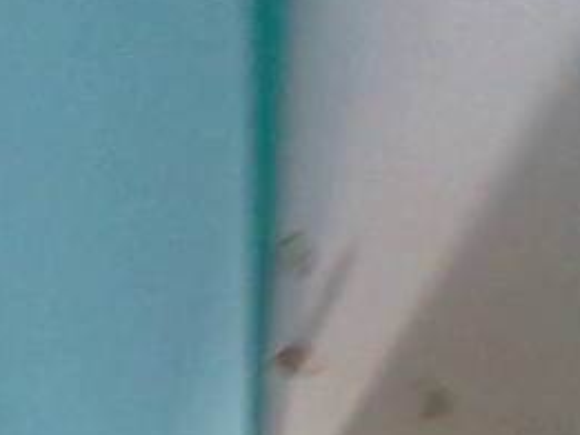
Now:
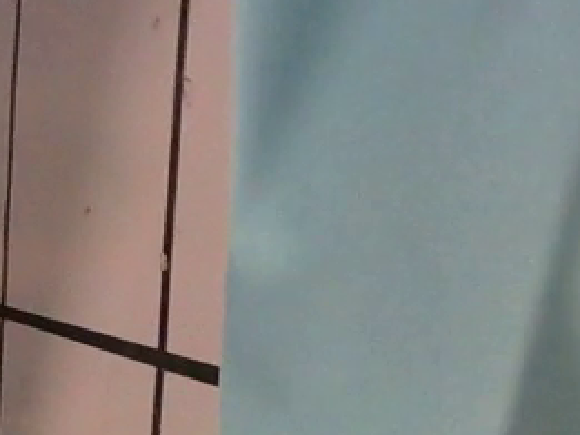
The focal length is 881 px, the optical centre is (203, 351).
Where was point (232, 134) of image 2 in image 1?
out of view
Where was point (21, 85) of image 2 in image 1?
out of view
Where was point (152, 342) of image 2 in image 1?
out of view
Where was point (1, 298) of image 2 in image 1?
out of view
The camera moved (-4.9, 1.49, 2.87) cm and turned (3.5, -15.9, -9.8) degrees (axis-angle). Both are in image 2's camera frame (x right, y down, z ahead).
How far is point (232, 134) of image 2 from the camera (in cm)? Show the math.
Match in image 1: out of view, so can't triangulate
Depth ≈ 16.5 cm
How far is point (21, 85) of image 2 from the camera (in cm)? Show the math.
Match in image 1: out of view, so can't triangulate
Depth ≈ 26.0 cm
